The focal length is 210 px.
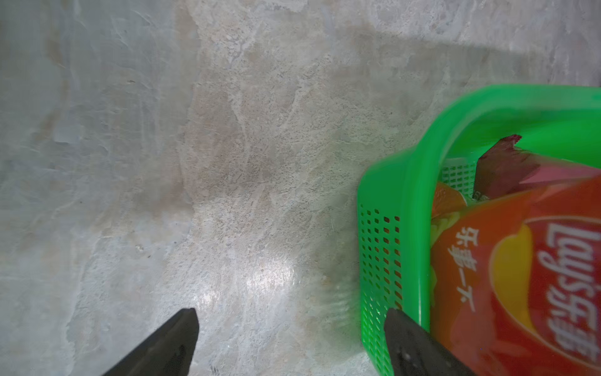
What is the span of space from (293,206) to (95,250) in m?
0.14

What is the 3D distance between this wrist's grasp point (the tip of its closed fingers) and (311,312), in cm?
12.1

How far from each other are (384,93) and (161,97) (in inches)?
7.45

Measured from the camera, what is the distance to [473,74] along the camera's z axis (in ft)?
0.79

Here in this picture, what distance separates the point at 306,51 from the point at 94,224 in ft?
0.63

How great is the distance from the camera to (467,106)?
0.352 feet

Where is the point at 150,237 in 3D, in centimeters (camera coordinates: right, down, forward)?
(-10.1, 2.7, 14.9)

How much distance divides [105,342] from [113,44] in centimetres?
18.5

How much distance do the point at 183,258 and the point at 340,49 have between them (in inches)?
8.07

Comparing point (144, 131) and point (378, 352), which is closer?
point (144, 131)

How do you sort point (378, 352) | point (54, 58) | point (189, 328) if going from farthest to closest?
point (378, 352)
point (54, 58)
point (189, 328)

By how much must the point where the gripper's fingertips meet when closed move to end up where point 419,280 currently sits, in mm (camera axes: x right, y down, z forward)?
(67, -9, 15)

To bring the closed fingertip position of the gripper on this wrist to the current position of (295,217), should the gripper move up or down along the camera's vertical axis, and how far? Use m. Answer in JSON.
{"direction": "up", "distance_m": 0.033}

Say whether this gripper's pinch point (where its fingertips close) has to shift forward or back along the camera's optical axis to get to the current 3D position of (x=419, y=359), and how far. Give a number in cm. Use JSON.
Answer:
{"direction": "back", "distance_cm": 2.6}

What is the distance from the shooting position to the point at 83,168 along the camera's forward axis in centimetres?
13.2

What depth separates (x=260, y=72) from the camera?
0.527ft

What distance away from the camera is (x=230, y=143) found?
0.524 feet

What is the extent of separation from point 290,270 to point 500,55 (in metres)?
0.34

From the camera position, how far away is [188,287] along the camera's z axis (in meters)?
0.16

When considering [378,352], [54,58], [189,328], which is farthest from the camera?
[378,352]

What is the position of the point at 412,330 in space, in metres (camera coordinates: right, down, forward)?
(0.044, 0.045, 0.076)

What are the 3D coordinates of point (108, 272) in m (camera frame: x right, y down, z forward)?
(-0.125, 0.048, 0.142)

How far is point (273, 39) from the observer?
0.528 feet

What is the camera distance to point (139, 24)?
133 millimetres

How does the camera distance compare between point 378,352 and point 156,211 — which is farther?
point 378,352

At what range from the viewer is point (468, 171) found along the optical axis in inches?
9.37

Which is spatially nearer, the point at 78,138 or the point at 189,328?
the point at 189,328
